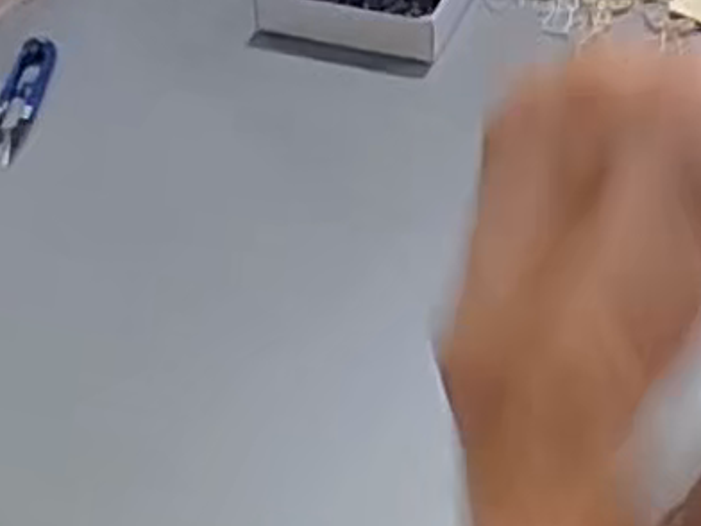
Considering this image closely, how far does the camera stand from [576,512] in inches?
7.25

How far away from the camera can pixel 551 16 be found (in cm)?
72.0

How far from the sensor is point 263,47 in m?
0.702

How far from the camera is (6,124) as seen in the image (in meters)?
0.658

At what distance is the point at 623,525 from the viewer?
184 mm

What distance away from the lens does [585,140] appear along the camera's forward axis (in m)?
0.200

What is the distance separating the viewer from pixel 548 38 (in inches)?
27.85

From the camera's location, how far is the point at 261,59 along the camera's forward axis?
27.58 inches
